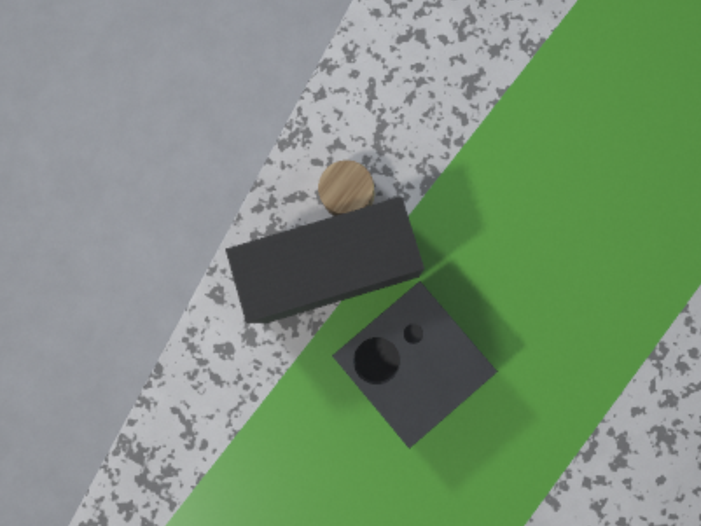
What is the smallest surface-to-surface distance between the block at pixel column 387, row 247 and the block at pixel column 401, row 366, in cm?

0.5 cm

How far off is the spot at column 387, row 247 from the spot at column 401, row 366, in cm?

8.8 cm

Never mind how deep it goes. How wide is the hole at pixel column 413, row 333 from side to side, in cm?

1.4 cm

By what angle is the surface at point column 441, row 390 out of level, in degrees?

0 degrees

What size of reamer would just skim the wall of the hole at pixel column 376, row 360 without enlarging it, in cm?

3.2 cm

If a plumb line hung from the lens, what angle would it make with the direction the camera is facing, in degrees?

5 degrees

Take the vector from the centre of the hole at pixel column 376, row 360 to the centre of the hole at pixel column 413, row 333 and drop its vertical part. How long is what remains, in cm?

3.1 cm

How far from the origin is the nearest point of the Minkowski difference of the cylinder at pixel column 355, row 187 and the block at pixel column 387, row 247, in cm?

0.6 cm

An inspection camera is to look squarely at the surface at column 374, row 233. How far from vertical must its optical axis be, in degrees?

0 degrees

